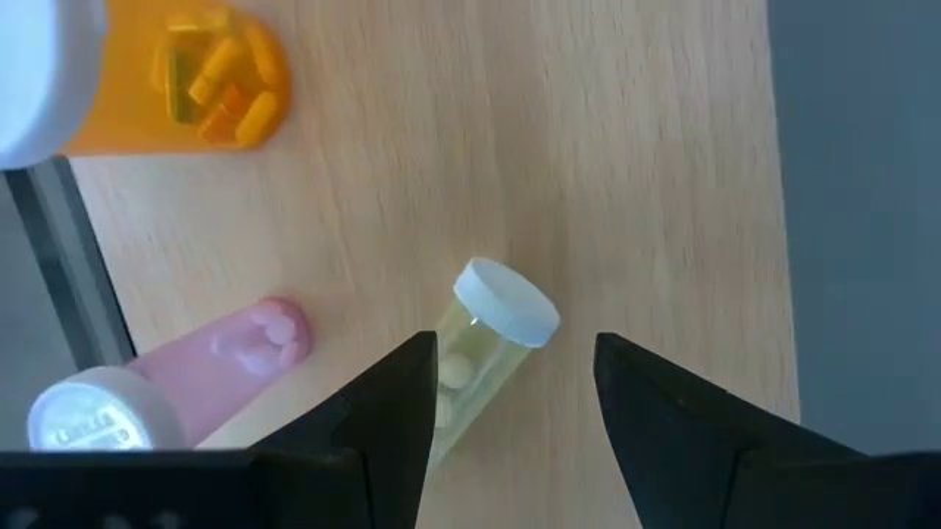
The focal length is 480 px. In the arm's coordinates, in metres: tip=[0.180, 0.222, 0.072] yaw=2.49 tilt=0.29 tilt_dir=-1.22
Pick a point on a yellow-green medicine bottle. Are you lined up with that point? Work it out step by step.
Yellow-green medicine bottle: pixel (474, 360)
Where the gripper would land: (519, 350)
Error right in the image ≈ -0.016 m
Error up in the image ≈ -0.011 m
Image right, in the arm's axes = (cos(yaw), sin(yaw)) = (cos(2.49), sin(2.49)) = (-0.795, 0.606)
Image up, in the arm's axes = (-sin(yaw), cos(yaw)) = (-0.606, -0.795)
Move = error right × image right + error up × image up = -0.016 × (-0.795, 0.606) + (-0.011) × (-0.606, -0.795) = (0.019, -0.001) m
Target = tip + move = (0.180, 0.222) + (0.019, -0.001) = (0.199, 0.221) m
Distance to move = √(0.019² + (-0.001)²) = 0.019 m
Lined up (within 0.02 m)? 0.019 < 0.02, so yes
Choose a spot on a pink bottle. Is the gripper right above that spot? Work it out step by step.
Pink bottle: pixel (206, 366)
Where the gripper would land: (519, 350)
Error right in the image ≈ -0.065 m
Error up in the image ≈ -0.001 m
Image right, in the arm's axes = (cos(yaw), sin(yaw)) = (cos(2.49), sin(2.49)) = (-0.795, 0.606)
Image up, in the arm's axes = (-sin(yaw), cos(yaw)) = (-0.606, -0.795)
Move = error right × image right + error up × image up = -0.065 × (-0.795, 0.606) + (-0.001) × (-0.606, -0.795) = (0.052, -0.039) m
Target = tip + move = (0.180, 0.222) + (0.052, -0.039) = (0.232, 0.183) m
Distance to move = √(0.052² + (-0.039)²) = 0.065 m
Lined up (within 0.02 m)? 0.065 ≥ 0.02, so no
